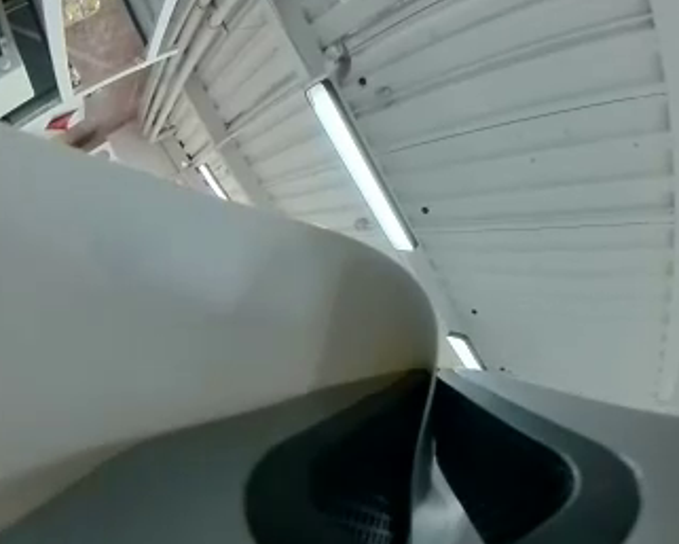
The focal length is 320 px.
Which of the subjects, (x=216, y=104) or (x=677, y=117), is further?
(x=216, y=104)

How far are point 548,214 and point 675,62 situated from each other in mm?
1113

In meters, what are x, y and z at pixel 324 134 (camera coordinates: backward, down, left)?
(-2.466, -1.092, 0.155)

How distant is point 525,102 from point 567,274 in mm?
1242

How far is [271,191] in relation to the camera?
3716 millimetres

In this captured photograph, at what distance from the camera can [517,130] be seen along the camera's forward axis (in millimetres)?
1408

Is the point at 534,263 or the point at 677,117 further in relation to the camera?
the point at 534,263

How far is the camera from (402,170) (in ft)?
7.080

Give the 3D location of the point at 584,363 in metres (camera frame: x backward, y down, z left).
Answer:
(-2.322, 0.922, -2.149)

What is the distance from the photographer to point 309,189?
3.167 metres

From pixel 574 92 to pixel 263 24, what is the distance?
7.409ft

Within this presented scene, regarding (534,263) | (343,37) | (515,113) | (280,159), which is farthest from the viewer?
(280,159)

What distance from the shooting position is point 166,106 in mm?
3323

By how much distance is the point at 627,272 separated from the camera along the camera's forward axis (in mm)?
1489

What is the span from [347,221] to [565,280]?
2024 millimetres

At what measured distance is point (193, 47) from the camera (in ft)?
7.247

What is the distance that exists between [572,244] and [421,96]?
4.397ft

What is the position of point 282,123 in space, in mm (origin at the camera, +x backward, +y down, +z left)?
(-2746, -1298, 558)

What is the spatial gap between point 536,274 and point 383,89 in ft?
5.492

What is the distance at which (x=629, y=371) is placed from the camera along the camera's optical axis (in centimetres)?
203.2

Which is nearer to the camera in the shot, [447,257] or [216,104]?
[447,257]

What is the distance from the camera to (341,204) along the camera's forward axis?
2981 millimetres

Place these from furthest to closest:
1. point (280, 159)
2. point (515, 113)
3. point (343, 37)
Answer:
point (280, 159) > point (343, 37) > point (515, 113)
